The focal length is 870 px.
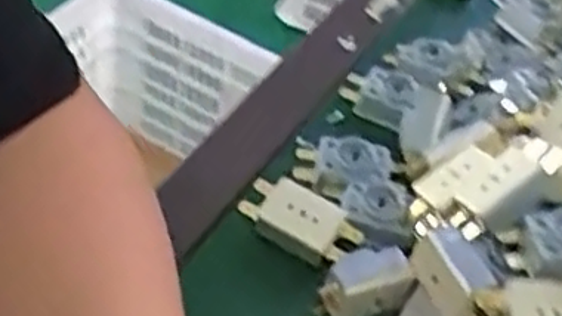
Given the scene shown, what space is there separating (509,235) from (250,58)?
102.4cm

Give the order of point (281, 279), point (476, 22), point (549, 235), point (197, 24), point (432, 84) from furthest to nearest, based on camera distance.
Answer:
1. point (197, 24)
2. point (476, 22)
3. point (432, 84)
4. point (281, 279)
5. point (549, 235)

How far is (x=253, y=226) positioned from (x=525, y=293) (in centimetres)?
13.1

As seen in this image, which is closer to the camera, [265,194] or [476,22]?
[265,194]

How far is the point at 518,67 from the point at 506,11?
0.216 ft

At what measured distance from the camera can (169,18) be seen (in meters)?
1.458

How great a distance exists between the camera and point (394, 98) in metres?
0.495

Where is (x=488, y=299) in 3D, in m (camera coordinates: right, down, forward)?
(0.086, 0.059, 0.365)

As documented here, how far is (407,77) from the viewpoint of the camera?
0.499 metres

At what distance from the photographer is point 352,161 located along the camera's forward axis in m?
0.455

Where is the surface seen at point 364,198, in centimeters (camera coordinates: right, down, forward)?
(4.1, 2.0, 43.4)

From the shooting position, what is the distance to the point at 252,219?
42.4cm

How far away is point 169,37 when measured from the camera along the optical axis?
144.7 cm

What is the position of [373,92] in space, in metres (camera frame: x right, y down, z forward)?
(0.053, -0.038, 0.502)

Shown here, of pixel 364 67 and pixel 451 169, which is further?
pixel 364 67

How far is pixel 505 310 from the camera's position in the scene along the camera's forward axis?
14.11 inches

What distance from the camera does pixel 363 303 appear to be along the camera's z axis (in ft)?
1.307

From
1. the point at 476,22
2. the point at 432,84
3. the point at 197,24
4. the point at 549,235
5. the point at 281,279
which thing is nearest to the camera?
the point at 549,235

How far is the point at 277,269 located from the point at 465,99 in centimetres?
15.9

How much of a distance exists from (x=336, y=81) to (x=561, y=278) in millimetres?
207

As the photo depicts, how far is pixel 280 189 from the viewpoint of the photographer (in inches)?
16.91

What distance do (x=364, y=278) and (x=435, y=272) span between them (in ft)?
0.110

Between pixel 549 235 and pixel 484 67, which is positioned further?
pixel 484 67
